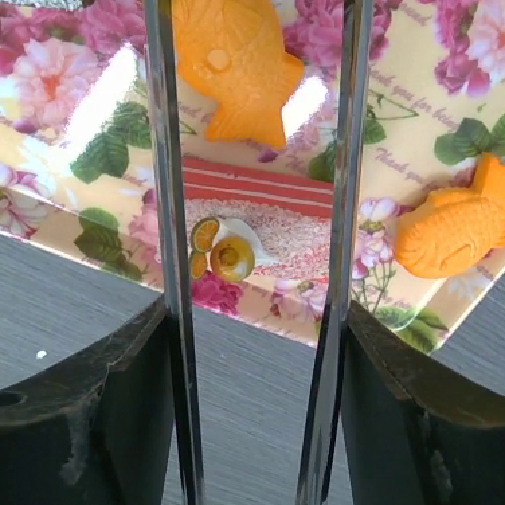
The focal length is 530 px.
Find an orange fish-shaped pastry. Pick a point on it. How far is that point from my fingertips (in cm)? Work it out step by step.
Where the fingertips would meet: at (258, 306), depth ≈ 14.9 cm
Orange fish-shaped pastry: at (228, 38), depth ≈ 15.8 cm
Ahead = object depth − fingertip depth = 15.8 − 14.9 = 0.9 cm
Right of the fingertips ≈ -0.9 cm
Down from the fingertips ≈ -8.0 cm
Distance = √(ahead² + right² + down²) = √(0.9² + (-0.9)² + (-8.0)²) = 8.1 cm
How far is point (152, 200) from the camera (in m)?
0.201
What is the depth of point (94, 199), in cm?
19.8
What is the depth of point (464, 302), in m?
0.233
